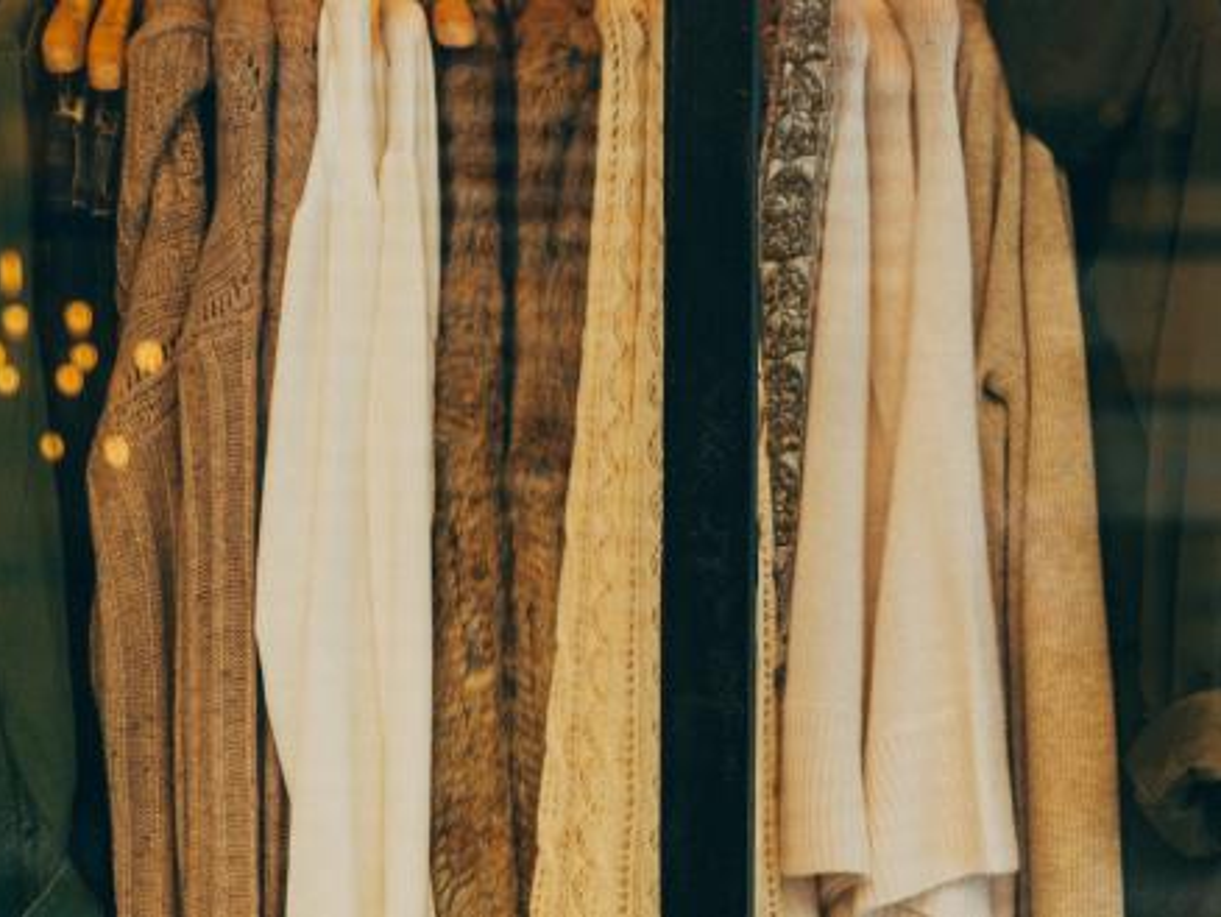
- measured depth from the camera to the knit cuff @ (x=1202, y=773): 2.40 metres
